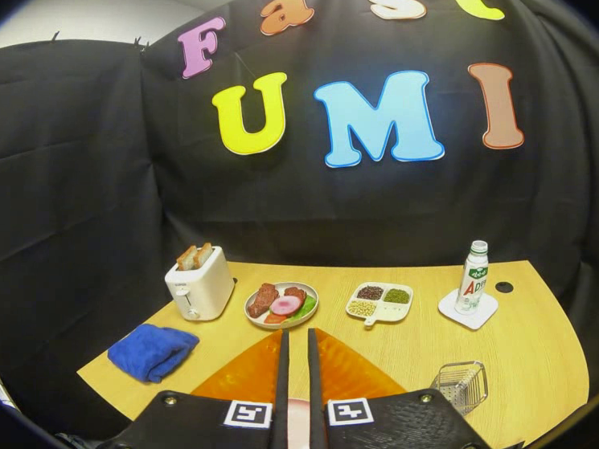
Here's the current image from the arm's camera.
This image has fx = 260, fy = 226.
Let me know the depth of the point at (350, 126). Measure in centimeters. That's 75.6 cm.
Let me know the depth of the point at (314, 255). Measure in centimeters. That's 93.6 cm.
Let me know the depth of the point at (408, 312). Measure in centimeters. That's 57.7 cm.
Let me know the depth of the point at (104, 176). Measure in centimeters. That's 85.4 cm.
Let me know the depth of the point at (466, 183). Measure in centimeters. That's 68.4 cm.
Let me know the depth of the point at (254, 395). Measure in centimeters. That's 7.7 cm.
